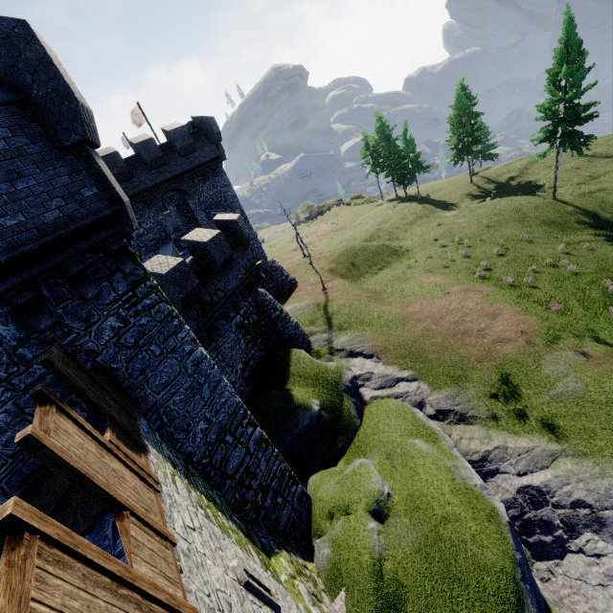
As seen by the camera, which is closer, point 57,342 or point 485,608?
point 57,342

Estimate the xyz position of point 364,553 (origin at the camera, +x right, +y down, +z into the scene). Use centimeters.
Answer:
(174, 742, 922)

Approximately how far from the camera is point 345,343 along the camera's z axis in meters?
20.5

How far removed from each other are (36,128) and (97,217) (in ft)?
5.51

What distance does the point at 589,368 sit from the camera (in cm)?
1316

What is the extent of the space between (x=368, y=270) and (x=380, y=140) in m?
31.7

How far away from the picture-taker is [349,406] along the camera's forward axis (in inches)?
627

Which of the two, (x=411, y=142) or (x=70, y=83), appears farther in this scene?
(x=411, y=142)

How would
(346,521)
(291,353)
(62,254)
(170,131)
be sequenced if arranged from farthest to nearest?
(170,131), (291,353), (346,521), (62,254)

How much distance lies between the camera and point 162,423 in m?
7.45

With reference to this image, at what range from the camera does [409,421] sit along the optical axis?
45.1 ft

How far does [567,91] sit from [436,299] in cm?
2488

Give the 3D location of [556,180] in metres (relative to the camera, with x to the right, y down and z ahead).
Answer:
(24.97, -12.60, 30.67)

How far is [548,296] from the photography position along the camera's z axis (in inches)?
774

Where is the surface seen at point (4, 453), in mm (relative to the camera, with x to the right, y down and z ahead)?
(-4930, 2398, 5000)

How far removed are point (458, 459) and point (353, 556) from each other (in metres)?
5.14

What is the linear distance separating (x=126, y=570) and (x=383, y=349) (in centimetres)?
1772

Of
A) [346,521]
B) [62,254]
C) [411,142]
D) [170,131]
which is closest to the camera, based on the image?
[62,254]

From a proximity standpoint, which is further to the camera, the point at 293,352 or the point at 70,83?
the point at 293,352

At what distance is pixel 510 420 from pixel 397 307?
10647 millimetres

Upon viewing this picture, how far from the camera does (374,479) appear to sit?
1152 centimetres

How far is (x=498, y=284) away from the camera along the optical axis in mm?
21656

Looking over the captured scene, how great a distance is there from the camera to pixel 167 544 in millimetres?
3551
